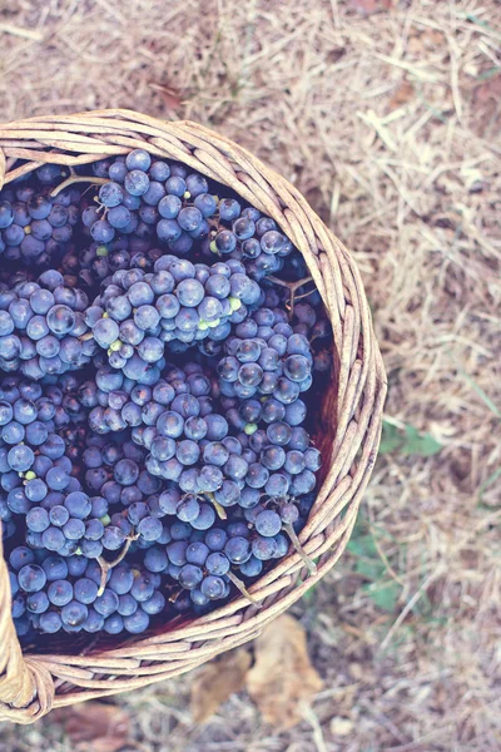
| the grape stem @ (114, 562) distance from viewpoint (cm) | 66 |
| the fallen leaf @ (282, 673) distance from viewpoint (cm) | 88 |
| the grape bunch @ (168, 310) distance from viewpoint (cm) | 64 |
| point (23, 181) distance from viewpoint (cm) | 70 |
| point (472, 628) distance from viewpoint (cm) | 90 |
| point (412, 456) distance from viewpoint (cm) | 90 |
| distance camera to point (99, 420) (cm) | 67 |
